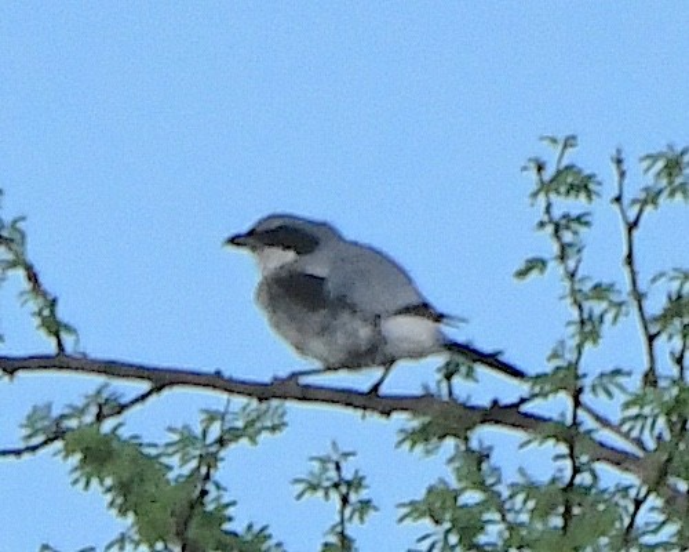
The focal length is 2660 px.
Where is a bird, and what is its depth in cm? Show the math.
Position in the image: (346, 298)
Edges: (228, 238), (522, 376)
Apparent size = √((522 − 228)² + (376 − 238)²) = 325 px
Actual size ≈ 21.4 cm
Distance from the camera = focal length × actual size / apparent size = 2660 × 21.4 / 325 = 175.2 cm
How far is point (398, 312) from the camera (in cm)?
168.8
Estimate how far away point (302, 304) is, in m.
1.762
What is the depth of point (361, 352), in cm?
172.0
